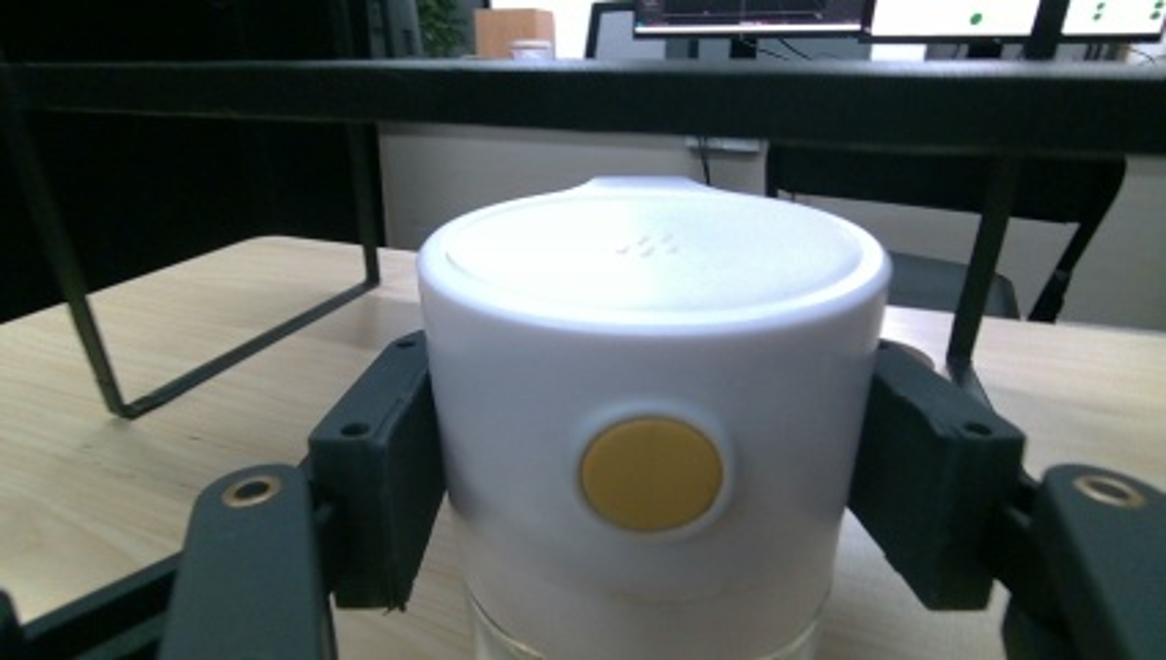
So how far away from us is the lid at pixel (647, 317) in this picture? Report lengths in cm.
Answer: 5.8 cm.
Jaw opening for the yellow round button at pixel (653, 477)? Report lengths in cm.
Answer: 1.5 cm.
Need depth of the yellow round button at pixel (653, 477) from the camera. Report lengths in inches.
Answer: 2.5 in.
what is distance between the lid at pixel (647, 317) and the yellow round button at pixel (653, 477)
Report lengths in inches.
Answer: 0.7 in.
